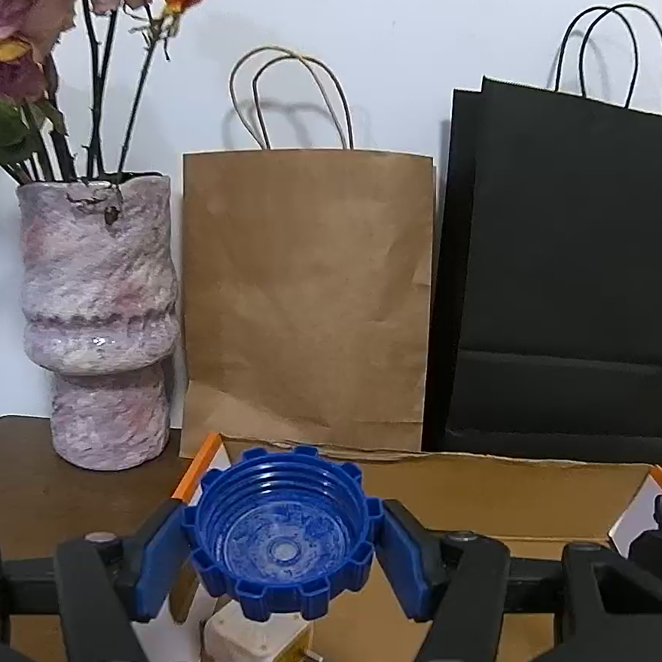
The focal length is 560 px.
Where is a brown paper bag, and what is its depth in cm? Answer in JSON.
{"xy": [306, 250], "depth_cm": 43.0}
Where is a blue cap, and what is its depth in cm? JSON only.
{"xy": [280, 532], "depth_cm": 14.7}
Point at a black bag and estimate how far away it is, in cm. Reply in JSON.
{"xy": [594, 226], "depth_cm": 35.6}
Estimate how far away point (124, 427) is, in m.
0.45
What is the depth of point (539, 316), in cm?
38.2
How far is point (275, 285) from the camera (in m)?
0.44
